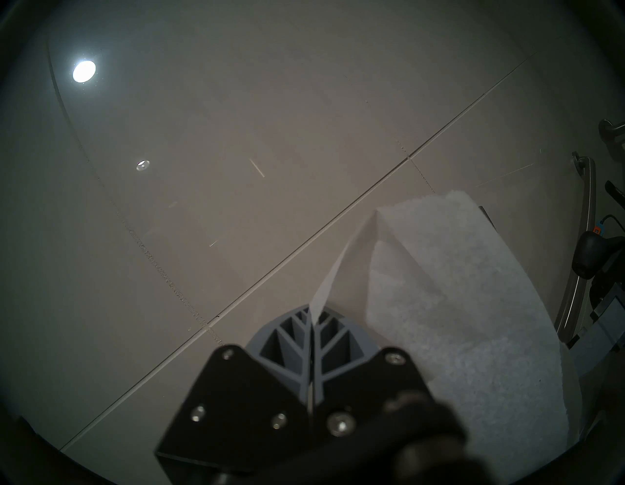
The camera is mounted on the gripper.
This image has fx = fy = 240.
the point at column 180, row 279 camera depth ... 19.5 cm.
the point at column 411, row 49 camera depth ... 33.8 cm.
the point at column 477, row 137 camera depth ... 35.2 cm.
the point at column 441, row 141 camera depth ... 31.9 cm.
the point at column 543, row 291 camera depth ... 36.1 cm.
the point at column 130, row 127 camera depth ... 19.6 cm.
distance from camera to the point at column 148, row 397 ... 17.1 cm.
